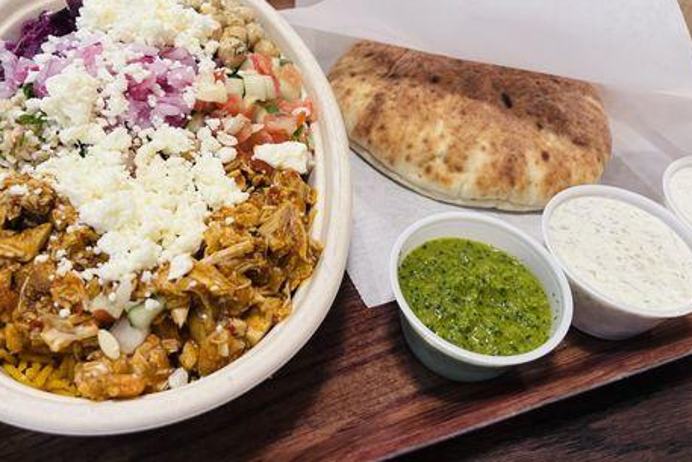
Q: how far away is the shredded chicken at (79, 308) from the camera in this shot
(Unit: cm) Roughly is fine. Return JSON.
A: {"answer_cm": 34}
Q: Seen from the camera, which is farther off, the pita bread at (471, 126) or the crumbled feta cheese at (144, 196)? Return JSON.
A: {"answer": "pita bread"}
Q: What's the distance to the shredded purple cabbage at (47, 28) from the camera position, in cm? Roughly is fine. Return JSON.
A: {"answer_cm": 44}
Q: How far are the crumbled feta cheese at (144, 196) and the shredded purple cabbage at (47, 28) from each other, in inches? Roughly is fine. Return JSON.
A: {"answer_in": 5}
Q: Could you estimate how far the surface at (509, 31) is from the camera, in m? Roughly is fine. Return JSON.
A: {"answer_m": 0.47}
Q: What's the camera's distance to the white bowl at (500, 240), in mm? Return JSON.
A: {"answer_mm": 410}
